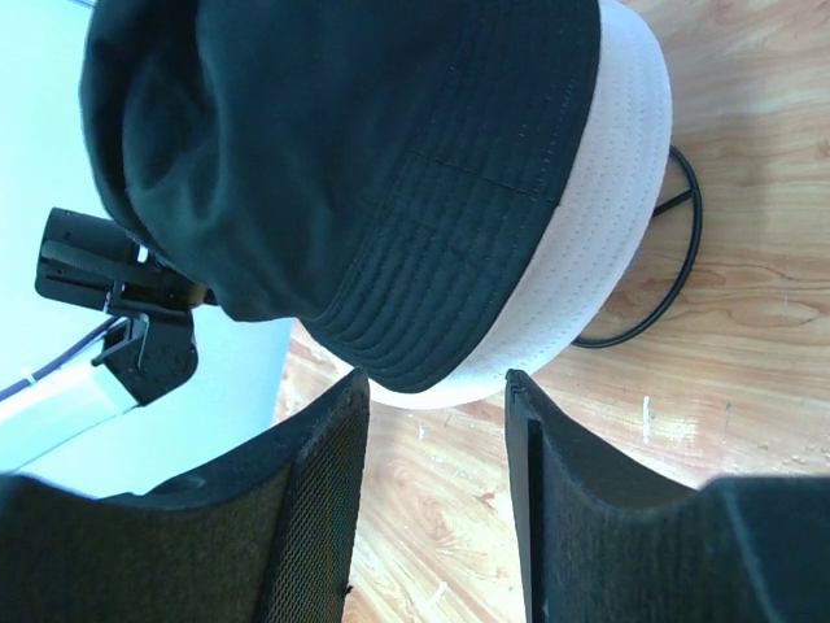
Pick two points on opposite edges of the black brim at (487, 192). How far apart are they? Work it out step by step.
Physical span: about 5.4 cm
Edge pixels: (405, 150), (547, 223)
Span in pixels = sqrt((547 - 405)^2 + (223 - 150)^2) = 160 px
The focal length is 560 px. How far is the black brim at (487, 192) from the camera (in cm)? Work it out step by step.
Depth = focal length * physical span / span in pixels = 560 * 5.4 / 160 = 18.9 cm
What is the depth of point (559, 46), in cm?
19.4
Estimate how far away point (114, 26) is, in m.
0.190
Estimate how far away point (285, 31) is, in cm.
17.8
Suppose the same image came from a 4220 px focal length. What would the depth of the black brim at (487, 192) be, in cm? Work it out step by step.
Depth = focal length * physical span / span in pixels = 4220 * 5.4 / 160 = 142.4 cm
